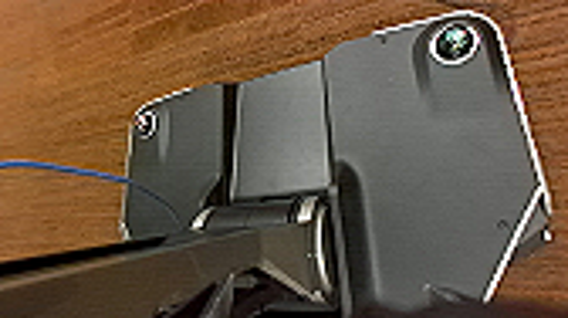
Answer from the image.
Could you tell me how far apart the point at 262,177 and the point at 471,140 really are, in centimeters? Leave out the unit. 30.0
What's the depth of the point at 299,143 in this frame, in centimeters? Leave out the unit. 49.2
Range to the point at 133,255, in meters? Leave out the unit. 0.161
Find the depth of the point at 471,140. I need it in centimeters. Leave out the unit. 36.6
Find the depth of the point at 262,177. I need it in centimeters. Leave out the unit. 50.4
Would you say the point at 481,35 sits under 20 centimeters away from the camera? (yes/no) No.
